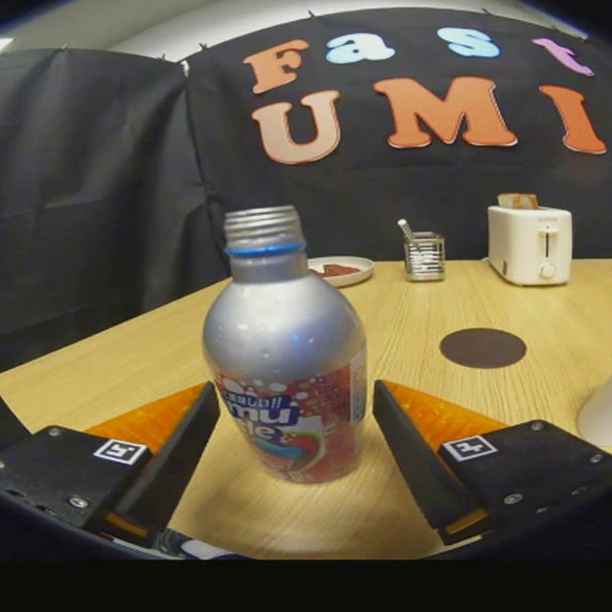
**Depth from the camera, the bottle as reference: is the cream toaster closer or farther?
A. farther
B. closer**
A.

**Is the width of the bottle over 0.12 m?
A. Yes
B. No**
B.

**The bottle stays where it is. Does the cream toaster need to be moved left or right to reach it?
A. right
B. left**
B.

